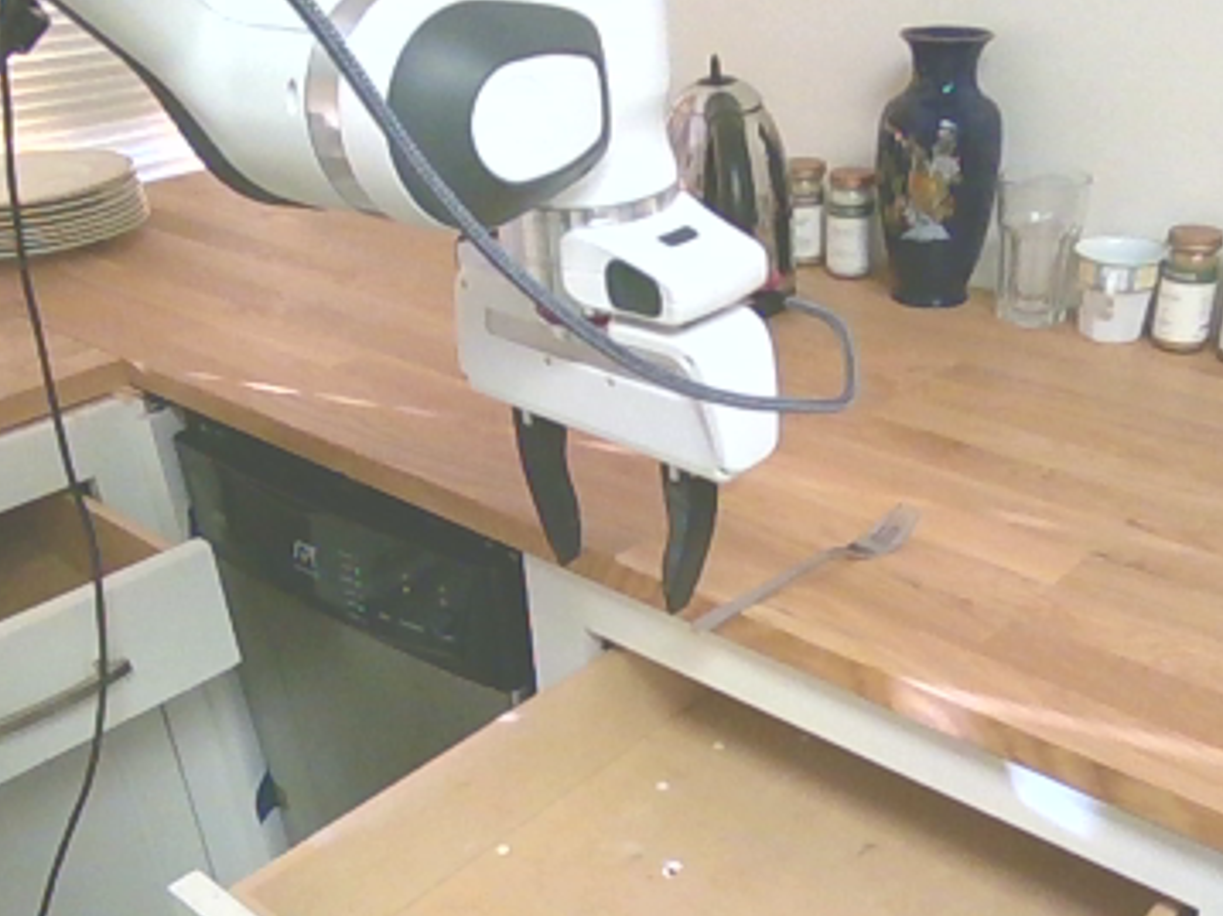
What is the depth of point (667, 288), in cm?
58.5
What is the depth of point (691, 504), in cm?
67.7
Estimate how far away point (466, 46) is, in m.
0.494
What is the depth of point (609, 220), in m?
0.601
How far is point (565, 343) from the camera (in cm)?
67.3
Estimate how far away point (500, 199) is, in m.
0.524
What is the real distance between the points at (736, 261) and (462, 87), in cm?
15.5
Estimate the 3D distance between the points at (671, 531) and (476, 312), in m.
0.156
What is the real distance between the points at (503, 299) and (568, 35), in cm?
18.2
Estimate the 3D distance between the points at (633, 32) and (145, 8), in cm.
19.3
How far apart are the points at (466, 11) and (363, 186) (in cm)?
7.8
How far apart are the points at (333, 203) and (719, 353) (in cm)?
17.6
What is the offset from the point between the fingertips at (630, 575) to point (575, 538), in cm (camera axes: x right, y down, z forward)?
-3.2, -2.2, 1.5
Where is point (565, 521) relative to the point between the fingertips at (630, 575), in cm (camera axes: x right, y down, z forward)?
-3.7, -3.1, 0.4
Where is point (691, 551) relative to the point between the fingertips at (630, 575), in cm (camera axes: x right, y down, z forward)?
3.5, -1.1, -5.3
